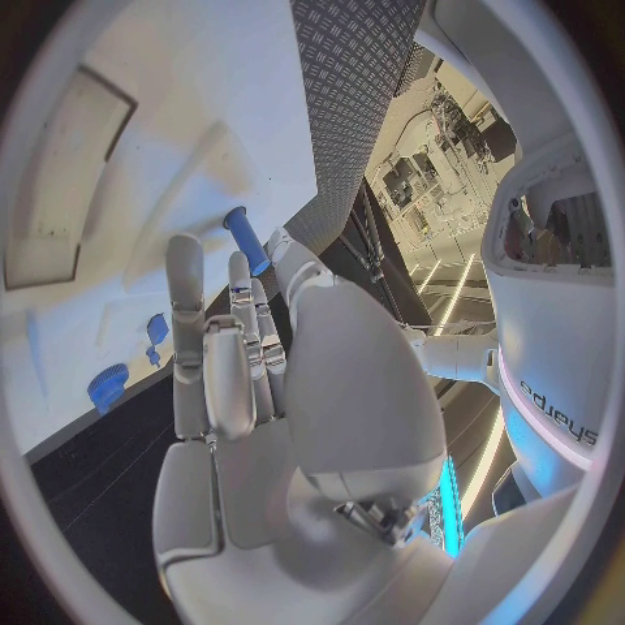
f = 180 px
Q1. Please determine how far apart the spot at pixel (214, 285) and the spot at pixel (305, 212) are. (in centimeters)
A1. Straight line: 15.4 cm.

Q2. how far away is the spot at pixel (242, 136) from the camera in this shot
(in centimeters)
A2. Somewhere near 7.8 cm.

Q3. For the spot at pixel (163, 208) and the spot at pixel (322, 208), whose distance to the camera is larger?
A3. The spot at pixel (322, 208) is further.

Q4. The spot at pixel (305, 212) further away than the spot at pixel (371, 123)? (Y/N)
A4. Y

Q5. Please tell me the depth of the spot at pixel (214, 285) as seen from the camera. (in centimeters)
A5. Estimated at 20.9 cm.

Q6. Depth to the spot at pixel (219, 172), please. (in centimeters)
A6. I'd estimate 8.7 cm.

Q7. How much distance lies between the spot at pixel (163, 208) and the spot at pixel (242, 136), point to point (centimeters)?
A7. Somewhere around 5.6 cm.

